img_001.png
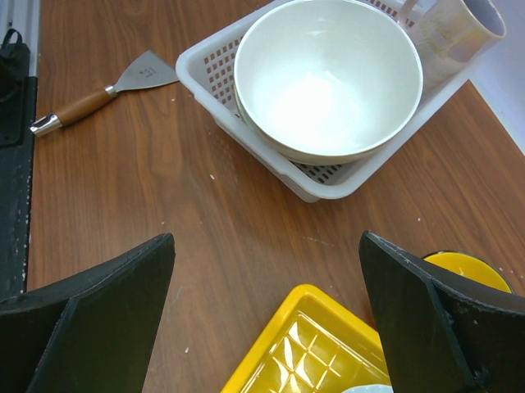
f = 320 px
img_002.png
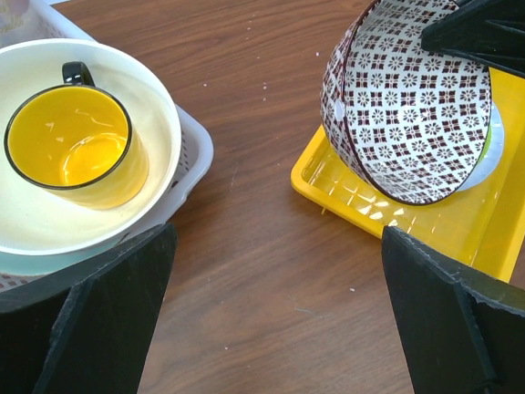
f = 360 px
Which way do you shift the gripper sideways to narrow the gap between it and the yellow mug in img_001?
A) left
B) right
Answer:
B)
